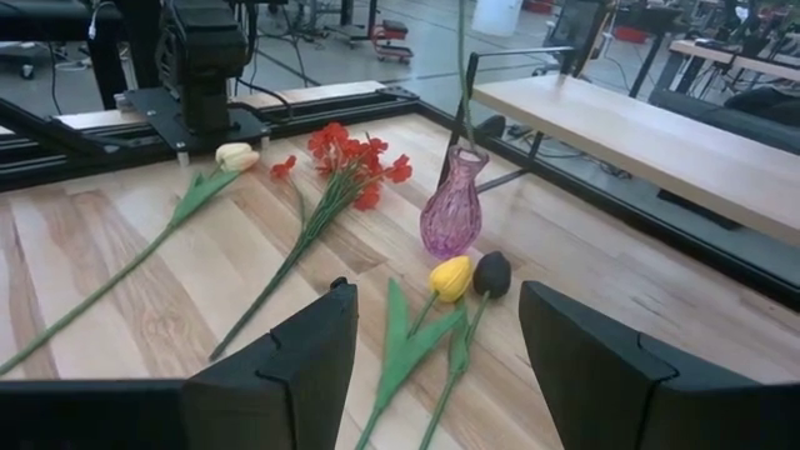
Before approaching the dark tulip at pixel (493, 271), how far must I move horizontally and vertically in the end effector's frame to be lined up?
The sideways and vertical offset from the gripper's axis to the dark tulip at pixel (493, 271) is 7.3 centimetres right and 11.3 centimetres down.
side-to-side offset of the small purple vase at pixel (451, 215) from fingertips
Roughly 3.8 centimetres right for the small purple vase at pixel (451, 215).
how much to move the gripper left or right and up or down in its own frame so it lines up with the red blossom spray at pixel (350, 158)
The in-plane displacement from the gripper axis to the red blossom spray at pixel (350, 158) amounts to 7.5 centimetres left and 4.2 centimetres down.
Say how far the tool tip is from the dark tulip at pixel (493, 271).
The fingertips are 27.3 centimetres from the dark tulip at pixel (493, 271).
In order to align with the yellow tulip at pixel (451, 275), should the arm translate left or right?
Easy: right.
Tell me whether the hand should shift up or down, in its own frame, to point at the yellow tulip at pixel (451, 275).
In the tool frame, the vertical direction toward the yellow tulip at pixel (451, 275) is down.
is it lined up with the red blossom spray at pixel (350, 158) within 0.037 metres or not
No.
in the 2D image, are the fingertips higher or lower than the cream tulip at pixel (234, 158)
The fingertips are lower in the 2D image.
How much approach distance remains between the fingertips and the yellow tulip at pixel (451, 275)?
22.4 centimetres from the fingertips.
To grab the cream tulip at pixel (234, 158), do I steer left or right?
For the cream tulip at pixel (234, 158), it's left.
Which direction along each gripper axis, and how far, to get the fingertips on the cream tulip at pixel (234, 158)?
Measured from the fingertips in the end effector's frame, the cream tulip at pixel (234, 158) lies 20.8 centimetres left, 3.6 centimetres down and 37.9 centimetres forward.
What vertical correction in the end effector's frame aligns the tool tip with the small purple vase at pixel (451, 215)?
For the arm to point straight at the small purple vase at pixel (451, 215), its up/down shift in the gripper's own frame is 7.2 centimetres down.
